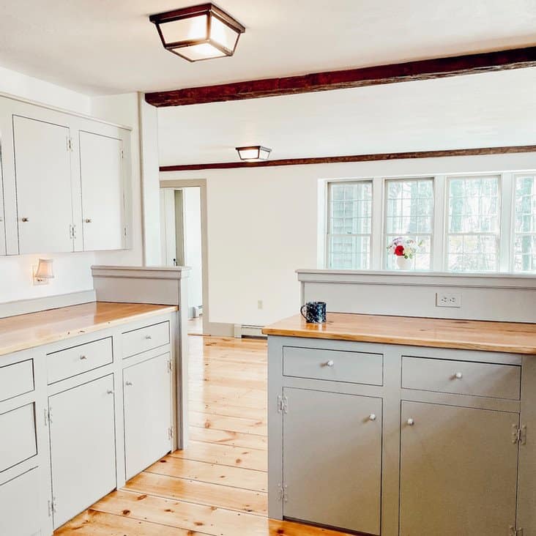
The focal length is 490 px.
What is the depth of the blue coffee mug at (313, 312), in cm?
255.9
